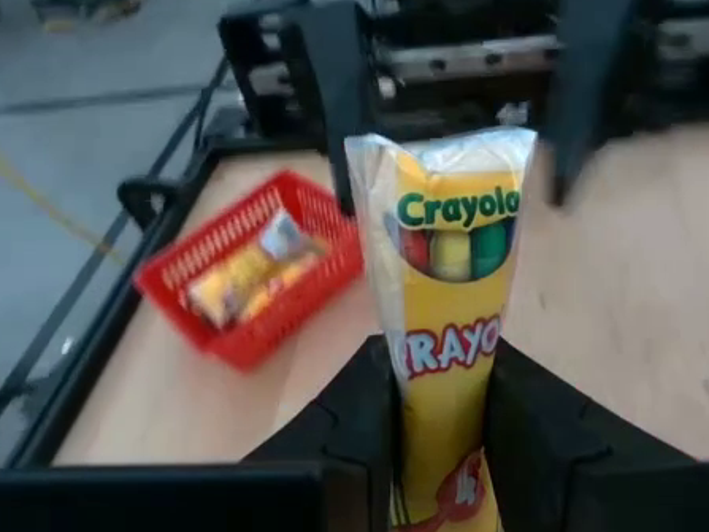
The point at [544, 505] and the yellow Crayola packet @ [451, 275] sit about 3 cm from each other.
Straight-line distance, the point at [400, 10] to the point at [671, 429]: 27 cm.
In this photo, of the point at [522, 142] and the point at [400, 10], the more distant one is the point at [400, 10].
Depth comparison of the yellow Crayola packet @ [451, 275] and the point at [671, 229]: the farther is the point at [671, 229].
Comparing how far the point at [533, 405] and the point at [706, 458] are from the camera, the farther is the point at [706, 458].
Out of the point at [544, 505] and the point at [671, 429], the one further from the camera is the point at [671, 429].
